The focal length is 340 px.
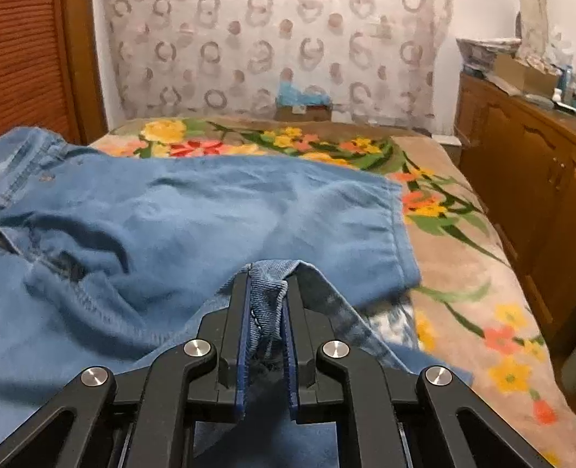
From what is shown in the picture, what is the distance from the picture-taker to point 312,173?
15.53 inches

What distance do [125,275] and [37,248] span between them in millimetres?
135

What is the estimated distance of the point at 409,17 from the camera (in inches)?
62.56

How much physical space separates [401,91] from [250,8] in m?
1.06

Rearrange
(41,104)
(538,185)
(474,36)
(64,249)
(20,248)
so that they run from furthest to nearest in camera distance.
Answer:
(474,36)
(538,185)
(41,104)
(20,248)
(64,249)

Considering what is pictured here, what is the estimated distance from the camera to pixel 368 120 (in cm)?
200.9

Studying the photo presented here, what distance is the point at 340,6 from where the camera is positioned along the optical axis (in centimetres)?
163.4

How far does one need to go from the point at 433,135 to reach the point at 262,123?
1268 mm

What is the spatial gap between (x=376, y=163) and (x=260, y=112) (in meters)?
1.20

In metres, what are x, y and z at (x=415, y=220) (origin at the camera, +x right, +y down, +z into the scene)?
(0.329, -0.029, 0.819)

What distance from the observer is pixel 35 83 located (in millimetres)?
922

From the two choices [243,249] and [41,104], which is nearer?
[243,249]

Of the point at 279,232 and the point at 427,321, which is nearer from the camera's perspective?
the point at 279,232

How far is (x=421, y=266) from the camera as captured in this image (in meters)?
0.67

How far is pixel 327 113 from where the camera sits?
182.6 centimetres

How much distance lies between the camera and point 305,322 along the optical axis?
95mm

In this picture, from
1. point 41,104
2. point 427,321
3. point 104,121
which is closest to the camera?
point 427,321

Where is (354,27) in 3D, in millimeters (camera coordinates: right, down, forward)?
(419, -1209, 1700)

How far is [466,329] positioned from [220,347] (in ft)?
1.91

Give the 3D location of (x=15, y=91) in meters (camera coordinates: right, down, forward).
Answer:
(-0.981, -0.487, 0.827)

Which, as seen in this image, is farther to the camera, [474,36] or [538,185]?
[474,36]

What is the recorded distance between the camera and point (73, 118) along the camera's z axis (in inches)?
47.04

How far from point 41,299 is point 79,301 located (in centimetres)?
4.8
